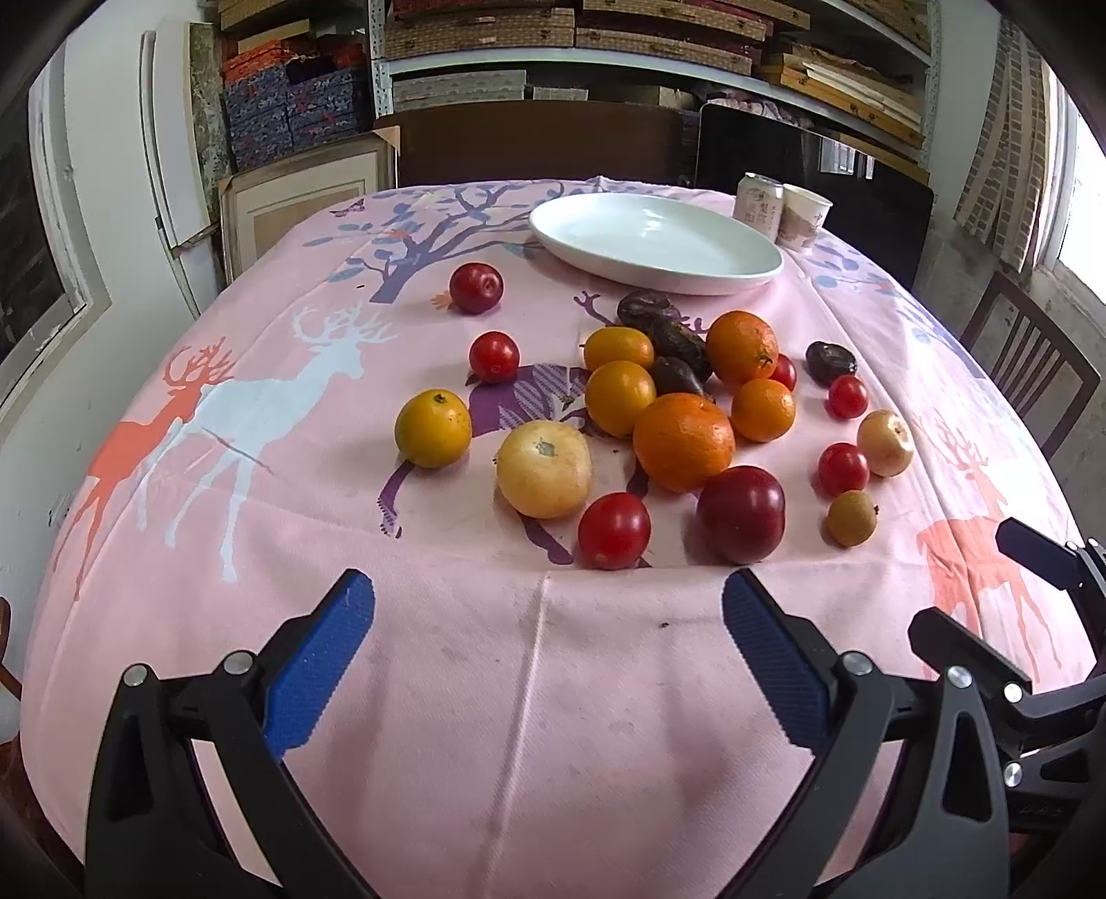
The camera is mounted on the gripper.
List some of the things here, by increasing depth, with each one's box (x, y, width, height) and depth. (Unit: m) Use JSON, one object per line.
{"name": "red tomato", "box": [577, 492, 74, 79], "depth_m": 0.157}
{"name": "pale yellow round fruit", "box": [496, 420, 96, 99], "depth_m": 0.168}
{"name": "orange fruit", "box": [632, 393, 103, 100], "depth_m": 0.171}
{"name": "red tomato", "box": [817, 443, 53, 55], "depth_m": 0.182}
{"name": "pale yellow round fruit", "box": [394, 389, 78, 80], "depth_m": 0.182}
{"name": "pale yellow round fruit", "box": [856, 409, 59, 68], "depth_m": 0.186}
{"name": "orange fruit", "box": [585, 360, 71, 78], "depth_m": 0.200}
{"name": "orange fruit", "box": [730, 379, 66, 64], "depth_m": 0.201}
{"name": "small brown kiwi", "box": [650, 357, 56, 39], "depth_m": 0.207}
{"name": "orange fruit", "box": [706, 311, 73, 79], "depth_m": 0.211}
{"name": "red tomato", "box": [828, 375, 40, 44], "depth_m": 0.225}
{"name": "orange fruit", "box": [583, 326, 72, 46], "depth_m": 0.227}
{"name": "red tomato", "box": [469, 331, 51, 53], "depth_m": 0.231}
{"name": "red tomato", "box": [771, 353, 26, 38], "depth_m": 0.231}
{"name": "red tomato", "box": [449, 262, 54, 52], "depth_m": 0.281}
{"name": "paper cup", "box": [777, 184, 56, 70], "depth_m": 0.403}
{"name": "white oval plate", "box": [529, 194, 254, 101], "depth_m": 0.404}
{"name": "beverage can", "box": [733, 173, 52, 70], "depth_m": 0.411}

